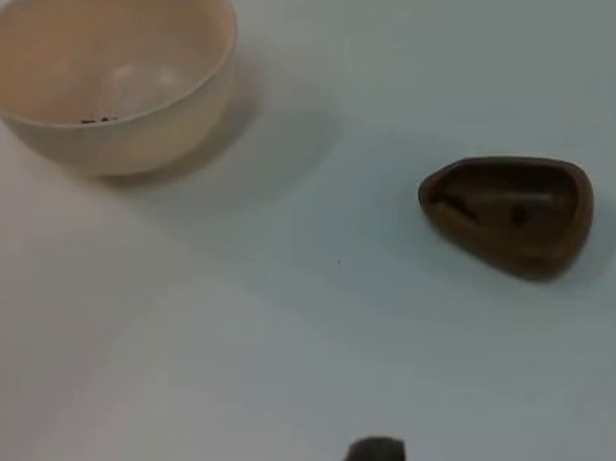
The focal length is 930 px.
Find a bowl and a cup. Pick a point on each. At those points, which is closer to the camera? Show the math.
Bowl: at (103, 97), depth ≈ 59.0 cm
Cup: at (507, 244), depth ≈ 48.5 cm
Depths: 48.5 < 59.0
Closer to the camera: cup
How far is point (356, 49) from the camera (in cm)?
62.3
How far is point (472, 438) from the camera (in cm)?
43.1
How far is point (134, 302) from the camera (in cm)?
48.8
